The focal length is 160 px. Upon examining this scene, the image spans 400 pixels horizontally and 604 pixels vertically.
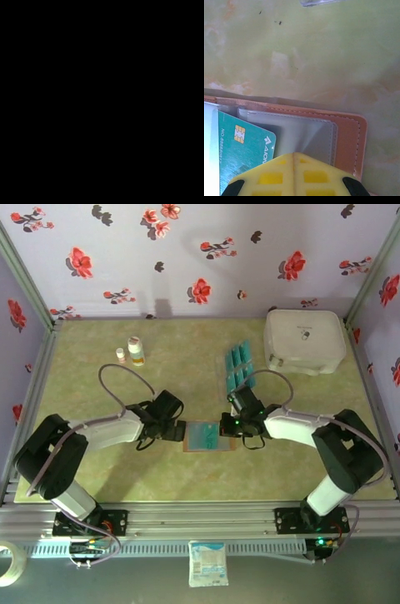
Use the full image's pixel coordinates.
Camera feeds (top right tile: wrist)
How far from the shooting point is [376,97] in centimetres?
8.3

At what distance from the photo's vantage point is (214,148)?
12.5 centimetres

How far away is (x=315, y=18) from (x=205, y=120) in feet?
0.376

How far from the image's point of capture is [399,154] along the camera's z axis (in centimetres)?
8.2

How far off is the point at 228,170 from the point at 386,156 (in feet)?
0.364

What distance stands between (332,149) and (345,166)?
0.012 metres

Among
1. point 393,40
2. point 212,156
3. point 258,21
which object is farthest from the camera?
point 212,156

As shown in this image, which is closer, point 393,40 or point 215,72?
point 393,40

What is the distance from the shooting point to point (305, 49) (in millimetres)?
93

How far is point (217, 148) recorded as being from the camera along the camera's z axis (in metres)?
0.124

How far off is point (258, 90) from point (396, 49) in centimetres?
8.1

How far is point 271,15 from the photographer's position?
0.098 meters

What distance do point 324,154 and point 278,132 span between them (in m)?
0.031

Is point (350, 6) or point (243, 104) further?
point (243, 104)

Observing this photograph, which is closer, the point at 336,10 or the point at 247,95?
the point at 336,10

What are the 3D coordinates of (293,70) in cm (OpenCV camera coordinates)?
(-0.5, -1.7, 9.7)

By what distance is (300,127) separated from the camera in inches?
3.87

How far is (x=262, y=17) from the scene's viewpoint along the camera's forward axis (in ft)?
0.331

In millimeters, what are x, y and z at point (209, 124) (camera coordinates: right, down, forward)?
(-76, 22, 126)

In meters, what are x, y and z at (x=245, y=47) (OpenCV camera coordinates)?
(-0.039, -0.035, 0.108)

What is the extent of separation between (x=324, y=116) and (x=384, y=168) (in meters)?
0.040

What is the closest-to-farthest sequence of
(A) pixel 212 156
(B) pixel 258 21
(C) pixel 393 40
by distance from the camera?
1. (C) pixel 393 40
2. (B) pixel 258 21
3. (A) pixel 212 156

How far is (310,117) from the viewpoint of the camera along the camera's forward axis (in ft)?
0.314
